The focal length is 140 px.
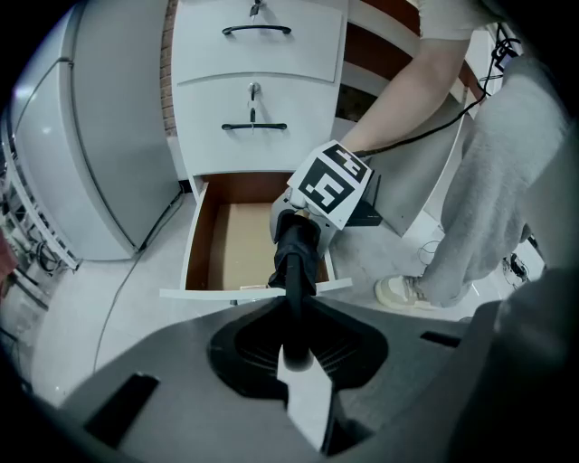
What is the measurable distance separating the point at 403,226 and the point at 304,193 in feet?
2.28

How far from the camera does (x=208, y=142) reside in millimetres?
210

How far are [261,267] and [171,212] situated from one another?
2.059ft

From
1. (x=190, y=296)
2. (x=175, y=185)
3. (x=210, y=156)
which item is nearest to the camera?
(x=190, y=296)

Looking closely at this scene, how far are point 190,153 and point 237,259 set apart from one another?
0.27 meters

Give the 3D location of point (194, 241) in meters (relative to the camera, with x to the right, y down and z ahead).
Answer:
(-0.204, 0.025, 0.253)

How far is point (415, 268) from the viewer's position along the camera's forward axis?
47.6 cm

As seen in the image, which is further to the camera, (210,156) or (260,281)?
(260,281)

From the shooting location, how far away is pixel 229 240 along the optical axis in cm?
36.1

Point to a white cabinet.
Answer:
[258,81]

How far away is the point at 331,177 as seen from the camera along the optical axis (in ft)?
0.44

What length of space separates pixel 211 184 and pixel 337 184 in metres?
0.34

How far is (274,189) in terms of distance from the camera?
1.307ft

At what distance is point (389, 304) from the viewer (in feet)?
1.15

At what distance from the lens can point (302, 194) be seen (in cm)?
17.0

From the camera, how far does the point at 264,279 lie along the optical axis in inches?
12.81

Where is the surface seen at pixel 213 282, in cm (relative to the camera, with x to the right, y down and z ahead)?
(-19.2, 13.2, 30.4)

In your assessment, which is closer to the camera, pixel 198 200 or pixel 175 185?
pixel 198 200
